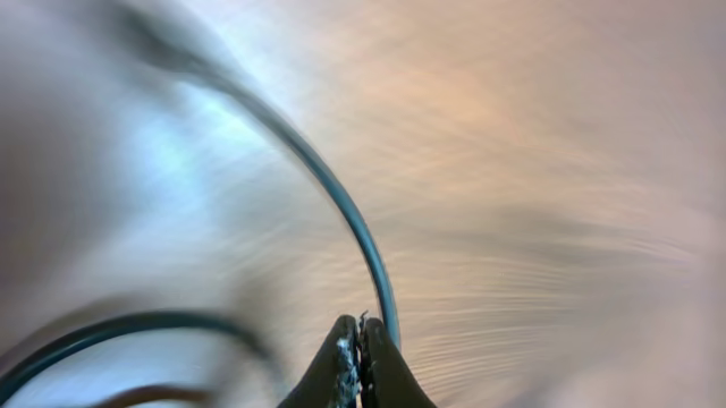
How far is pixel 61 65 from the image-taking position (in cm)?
8.5

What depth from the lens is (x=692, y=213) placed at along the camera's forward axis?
1.295 ft

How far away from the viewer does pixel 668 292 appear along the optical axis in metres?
0.383

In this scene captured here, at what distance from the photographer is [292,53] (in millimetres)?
116

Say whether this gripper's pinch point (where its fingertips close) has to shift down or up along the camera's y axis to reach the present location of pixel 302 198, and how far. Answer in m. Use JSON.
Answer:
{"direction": "up", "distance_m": 0.036}

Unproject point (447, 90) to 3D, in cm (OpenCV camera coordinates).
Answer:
(3.6, -4.9, 15.8)

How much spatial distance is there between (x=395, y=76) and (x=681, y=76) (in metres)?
0.328

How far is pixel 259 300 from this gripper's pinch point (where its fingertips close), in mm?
42

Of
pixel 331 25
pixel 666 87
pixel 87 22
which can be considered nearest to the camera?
pixel 87 22

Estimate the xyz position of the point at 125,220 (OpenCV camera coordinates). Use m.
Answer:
(-0.063, 0.004, 0.096)

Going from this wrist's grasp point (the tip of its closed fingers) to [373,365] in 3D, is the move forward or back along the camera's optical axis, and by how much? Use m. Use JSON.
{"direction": "back", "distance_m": 0.028}

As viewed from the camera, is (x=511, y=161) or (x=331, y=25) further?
(x=511, y=161)

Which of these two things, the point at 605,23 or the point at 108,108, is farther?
the point at 605,23

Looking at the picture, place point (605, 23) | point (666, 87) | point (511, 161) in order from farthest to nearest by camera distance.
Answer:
point (666, 87)
point (605, 23)
point (511, 161)

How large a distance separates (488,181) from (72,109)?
163 mm

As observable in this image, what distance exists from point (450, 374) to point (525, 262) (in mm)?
77

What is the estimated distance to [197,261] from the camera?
108 millimetres

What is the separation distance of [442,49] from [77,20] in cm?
12.3

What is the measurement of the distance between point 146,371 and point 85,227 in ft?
0.145

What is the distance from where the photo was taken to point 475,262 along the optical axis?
185 millimetres

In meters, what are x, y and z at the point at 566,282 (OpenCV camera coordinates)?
(0.135, 0.052, 0.245)

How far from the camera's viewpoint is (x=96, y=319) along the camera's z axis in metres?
0.095

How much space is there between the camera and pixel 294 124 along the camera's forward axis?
0.120 meters

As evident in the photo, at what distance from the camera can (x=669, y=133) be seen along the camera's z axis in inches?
12.67

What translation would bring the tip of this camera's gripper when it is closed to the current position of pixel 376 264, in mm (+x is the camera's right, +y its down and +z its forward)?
(6, -10, 53)

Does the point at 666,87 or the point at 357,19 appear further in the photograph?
the point at 666,87

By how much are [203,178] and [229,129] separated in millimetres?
16
